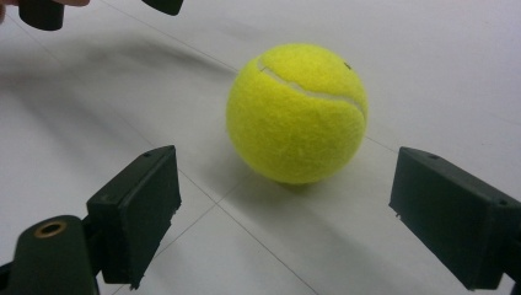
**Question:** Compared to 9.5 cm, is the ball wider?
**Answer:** no

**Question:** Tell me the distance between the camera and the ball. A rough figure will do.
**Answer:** 10 cm

